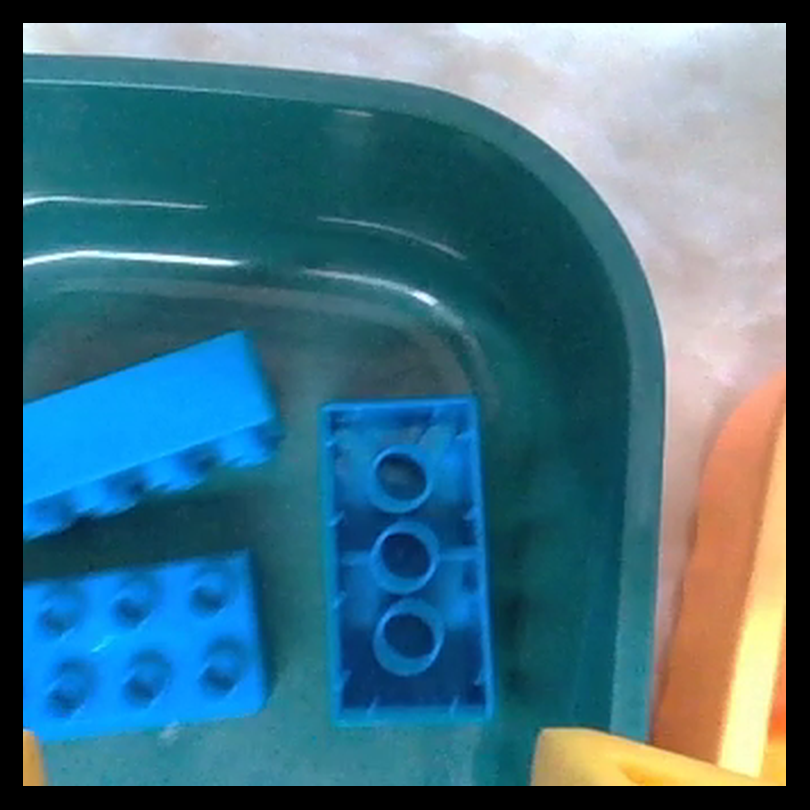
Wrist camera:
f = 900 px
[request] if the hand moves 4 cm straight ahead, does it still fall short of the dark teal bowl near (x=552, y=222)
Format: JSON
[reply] {"result": true}
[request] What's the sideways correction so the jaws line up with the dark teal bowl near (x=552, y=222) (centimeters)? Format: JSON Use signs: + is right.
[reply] {"right_cm": 4.5}
